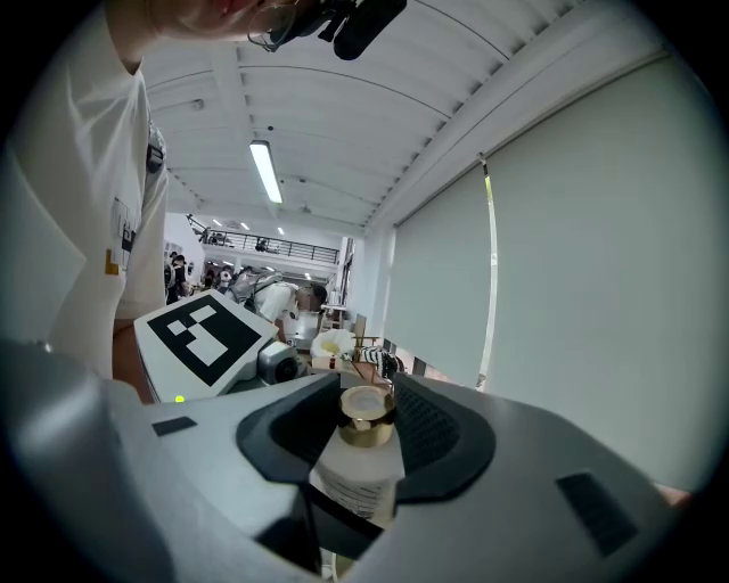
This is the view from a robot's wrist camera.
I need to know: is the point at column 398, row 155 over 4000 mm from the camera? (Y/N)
N

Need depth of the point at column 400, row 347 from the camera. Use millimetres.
2144 mm or so.

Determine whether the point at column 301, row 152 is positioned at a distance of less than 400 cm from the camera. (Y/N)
Y

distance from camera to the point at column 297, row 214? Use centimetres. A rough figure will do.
The depth is 348 cm.

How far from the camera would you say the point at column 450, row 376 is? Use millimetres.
Roughly 1259 mm.

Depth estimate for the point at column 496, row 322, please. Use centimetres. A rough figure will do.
97 cm.

